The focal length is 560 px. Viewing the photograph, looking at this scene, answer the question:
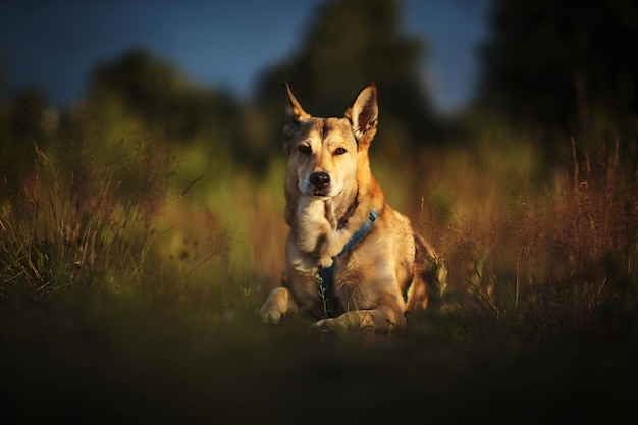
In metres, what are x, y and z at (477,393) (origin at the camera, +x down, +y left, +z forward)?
(0.85, -0.74, 2.62)

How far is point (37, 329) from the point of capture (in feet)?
10.4

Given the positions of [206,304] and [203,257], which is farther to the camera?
[203,257]

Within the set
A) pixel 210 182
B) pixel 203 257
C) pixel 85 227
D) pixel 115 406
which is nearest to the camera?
pixel 115 406

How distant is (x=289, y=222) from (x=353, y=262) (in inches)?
26.8

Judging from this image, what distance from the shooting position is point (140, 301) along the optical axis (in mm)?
3668

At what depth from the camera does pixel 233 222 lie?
7457 mm

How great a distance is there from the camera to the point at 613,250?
4.19 meters

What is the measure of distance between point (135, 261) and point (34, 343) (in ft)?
5.68

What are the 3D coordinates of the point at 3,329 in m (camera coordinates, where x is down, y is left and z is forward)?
(0.66, 1.77, 3.14)

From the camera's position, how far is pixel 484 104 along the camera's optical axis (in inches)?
460

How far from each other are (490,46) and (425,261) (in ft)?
26.7

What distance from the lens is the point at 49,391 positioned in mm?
2490

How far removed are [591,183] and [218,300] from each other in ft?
10.4

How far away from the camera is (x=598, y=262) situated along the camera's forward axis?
13.7 feet

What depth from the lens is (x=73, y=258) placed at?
166 inches

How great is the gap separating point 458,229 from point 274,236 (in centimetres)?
338

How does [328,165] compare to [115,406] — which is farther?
[328,165]

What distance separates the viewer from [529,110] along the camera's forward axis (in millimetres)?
10672

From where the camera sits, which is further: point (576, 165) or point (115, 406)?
point (576, 165)

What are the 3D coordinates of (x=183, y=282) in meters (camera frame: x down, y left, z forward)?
(0.57, 1.09, 4.54)

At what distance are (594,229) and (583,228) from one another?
0.40ft

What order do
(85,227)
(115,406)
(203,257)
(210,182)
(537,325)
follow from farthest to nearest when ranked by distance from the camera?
(210,182) > (203,257) > (85,227) > (537,325) > (115,406)
